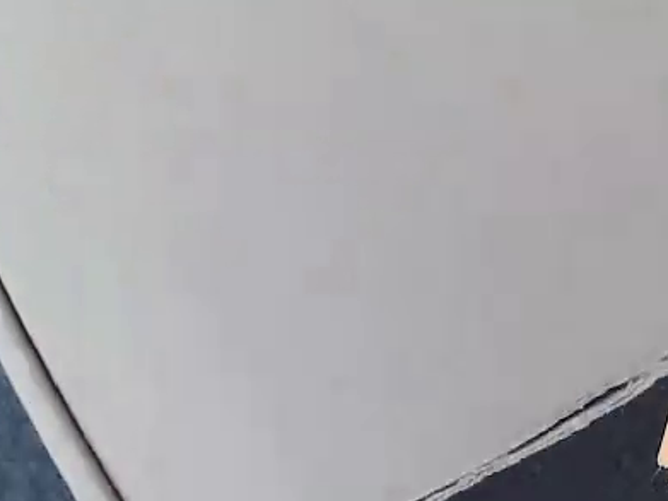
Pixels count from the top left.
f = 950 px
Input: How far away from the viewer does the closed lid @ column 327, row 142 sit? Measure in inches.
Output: 5.9 in
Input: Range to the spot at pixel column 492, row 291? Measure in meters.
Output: 0.147 m
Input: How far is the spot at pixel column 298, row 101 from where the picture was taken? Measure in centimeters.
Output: 14.9 cm
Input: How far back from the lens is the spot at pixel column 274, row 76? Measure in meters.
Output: 0.149 m
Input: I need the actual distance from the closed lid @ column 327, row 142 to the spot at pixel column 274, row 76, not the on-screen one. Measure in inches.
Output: 0.5 in
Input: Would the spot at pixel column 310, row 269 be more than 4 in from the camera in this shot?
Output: yes
